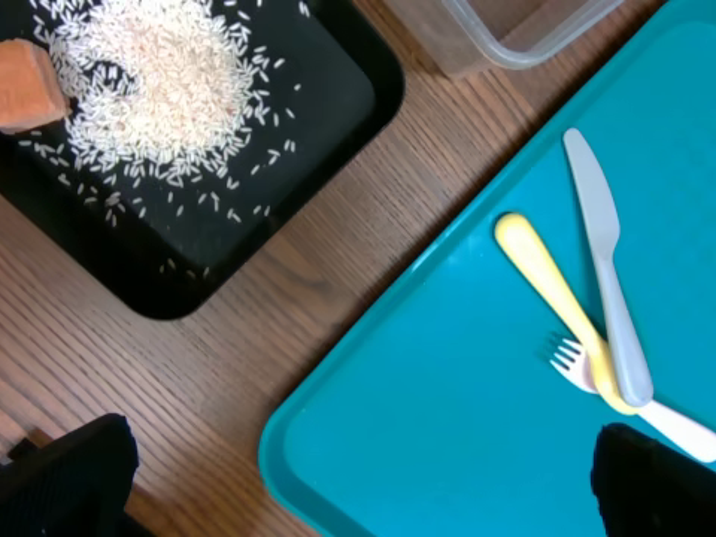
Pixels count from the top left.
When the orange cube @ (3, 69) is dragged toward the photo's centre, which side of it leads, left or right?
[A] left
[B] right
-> [B] right
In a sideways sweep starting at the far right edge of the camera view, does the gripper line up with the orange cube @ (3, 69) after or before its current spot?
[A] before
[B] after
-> [B] after
